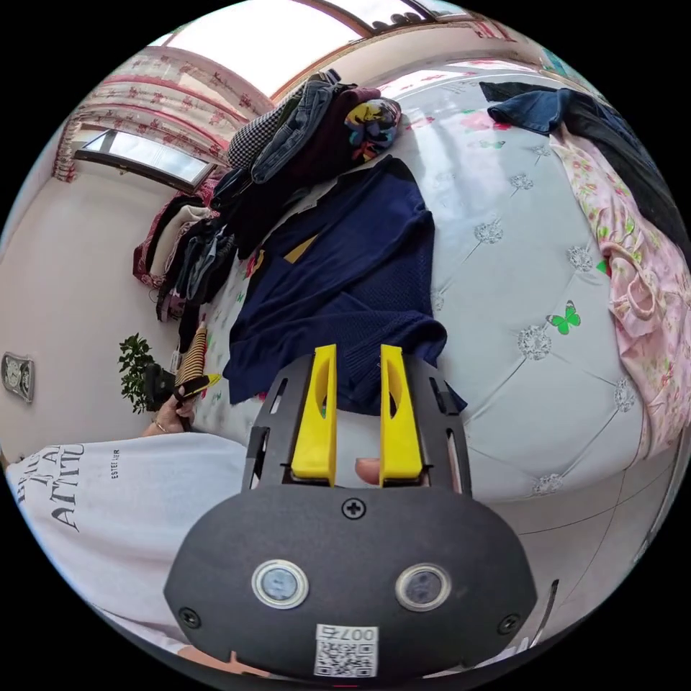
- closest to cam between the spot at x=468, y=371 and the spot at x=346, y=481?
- From the camera's viewpoint, the closer of the spot at x=468, y=371 and the spot at x=346, y=481 is the spot at x=468, y=371.
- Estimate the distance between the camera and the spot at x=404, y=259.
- The camera is separated from the spot at x=404, y=259 by 21.7 cm.
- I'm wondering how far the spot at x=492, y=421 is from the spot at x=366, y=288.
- The direct distance between the spot at x=366, y=288 and the spot at x=492, y=421 works out to 19.8 cm.
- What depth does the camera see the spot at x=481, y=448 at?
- The picture puts the spot at x=481, y=448 at a depth of 13.4 cm.
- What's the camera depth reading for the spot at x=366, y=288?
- Measured from the camera, the spot at x=366, y=288 is 24.4 cm away.
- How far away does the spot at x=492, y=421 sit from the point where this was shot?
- The spot at x=492, y=421 lies at roughly 13.4 cm from the camera.
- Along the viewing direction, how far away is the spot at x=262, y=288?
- In this image, the depth of the spot at x=262, y=288 is roughly 44.2 cm.
